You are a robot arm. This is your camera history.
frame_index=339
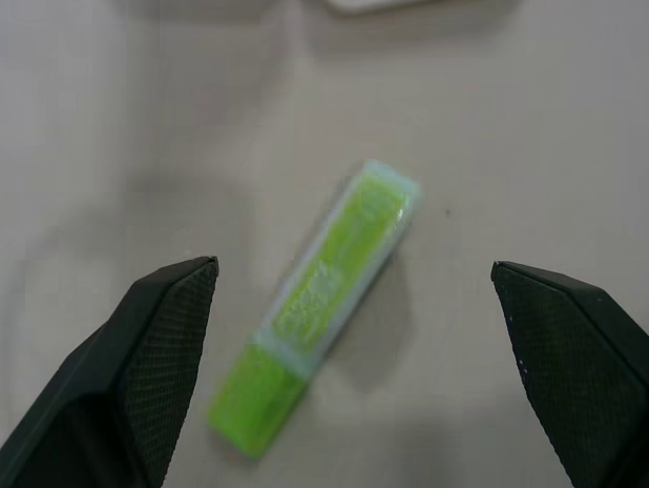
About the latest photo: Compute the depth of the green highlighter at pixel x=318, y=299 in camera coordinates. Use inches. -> 5
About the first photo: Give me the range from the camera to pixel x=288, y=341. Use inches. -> 5
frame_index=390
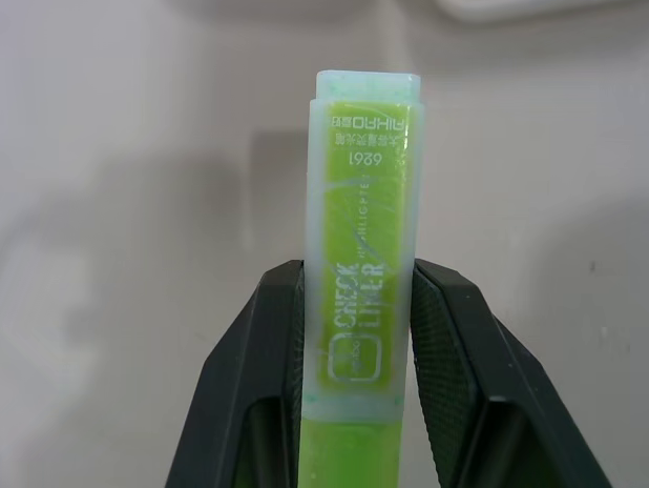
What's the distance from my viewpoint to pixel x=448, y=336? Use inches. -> 3
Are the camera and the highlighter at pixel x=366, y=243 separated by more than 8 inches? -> Nope
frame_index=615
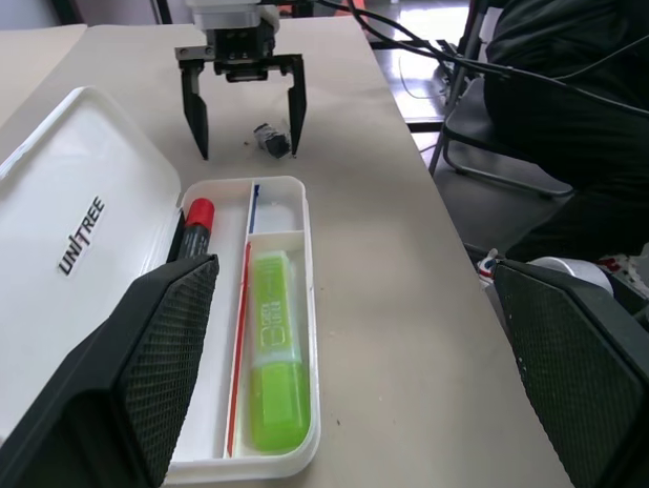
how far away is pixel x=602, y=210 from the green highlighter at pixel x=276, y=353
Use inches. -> 38
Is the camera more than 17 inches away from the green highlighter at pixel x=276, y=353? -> Nope
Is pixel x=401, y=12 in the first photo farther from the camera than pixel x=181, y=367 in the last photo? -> Yep
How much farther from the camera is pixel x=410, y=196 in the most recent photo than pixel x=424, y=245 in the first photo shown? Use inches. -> 7
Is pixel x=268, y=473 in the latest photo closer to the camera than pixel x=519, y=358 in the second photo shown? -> Nope
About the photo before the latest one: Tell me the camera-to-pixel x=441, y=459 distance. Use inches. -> 3
